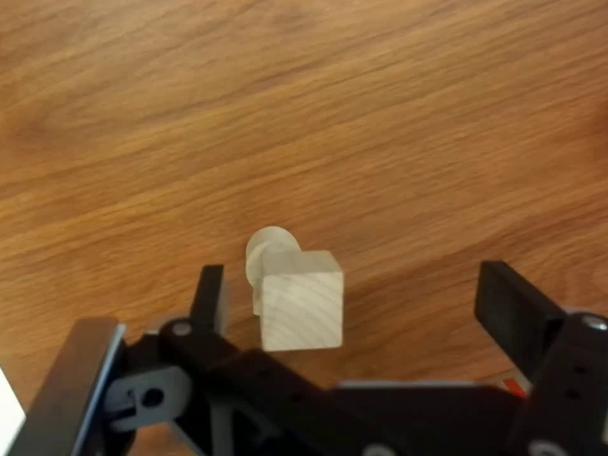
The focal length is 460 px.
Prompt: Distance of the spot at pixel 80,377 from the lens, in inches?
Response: 3.6

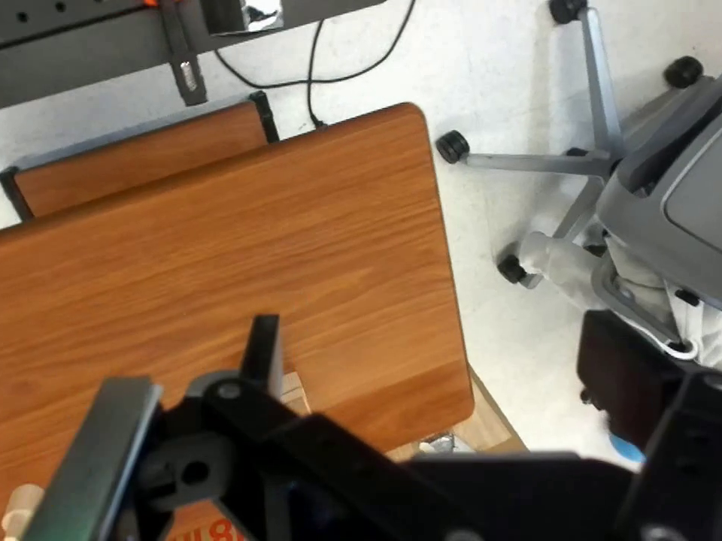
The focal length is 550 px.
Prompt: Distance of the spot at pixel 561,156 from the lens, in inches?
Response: 50.6

